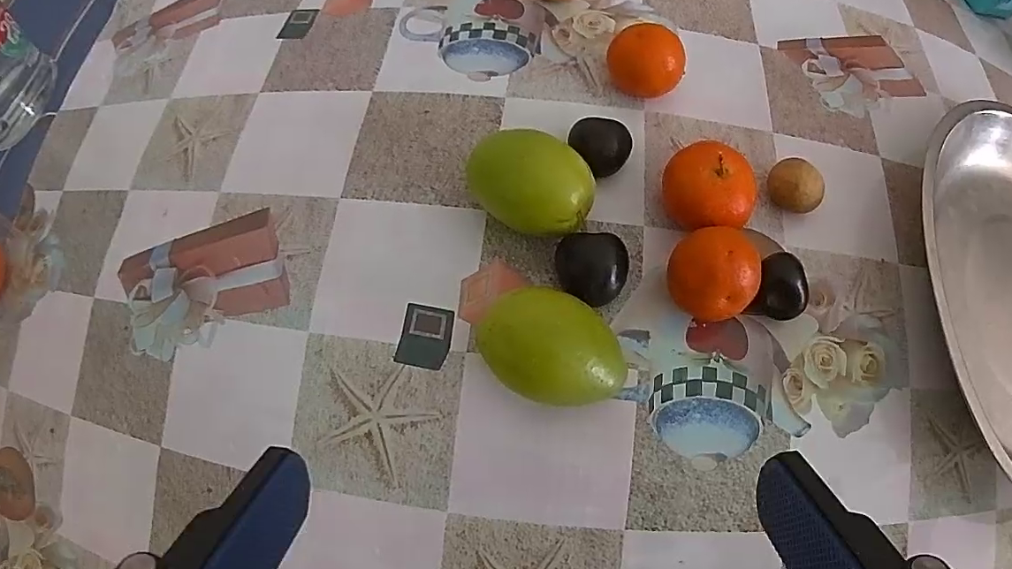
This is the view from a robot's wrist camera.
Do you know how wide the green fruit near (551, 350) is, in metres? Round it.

0.04 m, roughly.

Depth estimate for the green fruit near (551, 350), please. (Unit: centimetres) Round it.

18 cm, roughly.

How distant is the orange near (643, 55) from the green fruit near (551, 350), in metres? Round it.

Roughly 0.14 m.

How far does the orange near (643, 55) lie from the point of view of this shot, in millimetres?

It's roughly 220 mm from the lens.

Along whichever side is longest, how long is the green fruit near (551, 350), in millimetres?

That's around 52 mm.

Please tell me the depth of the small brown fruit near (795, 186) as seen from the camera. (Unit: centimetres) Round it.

That's 21 cm.

